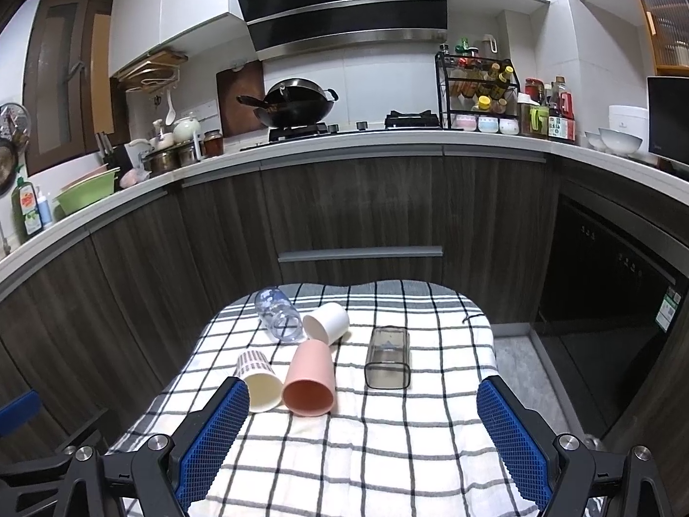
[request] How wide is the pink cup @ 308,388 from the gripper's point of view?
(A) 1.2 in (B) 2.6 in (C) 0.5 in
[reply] (B) 2.6 in
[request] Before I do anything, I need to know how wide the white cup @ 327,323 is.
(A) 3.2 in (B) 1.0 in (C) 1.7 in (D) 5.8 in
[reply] (A) 3.2 in
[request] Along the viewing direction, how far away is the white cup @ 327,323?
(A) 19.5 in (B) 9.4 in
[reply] (A) 19.5 in
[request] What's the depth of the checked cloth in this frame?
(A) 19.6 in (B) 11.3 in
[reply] (B) 11.3 in
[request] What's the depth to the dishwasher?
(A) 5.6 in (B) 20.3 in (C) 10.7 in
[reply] (B) 20.3 in
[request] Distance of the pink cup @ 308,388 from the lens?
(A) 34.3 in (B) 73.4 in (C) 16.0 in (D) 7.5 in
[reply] (C) 16.0 in
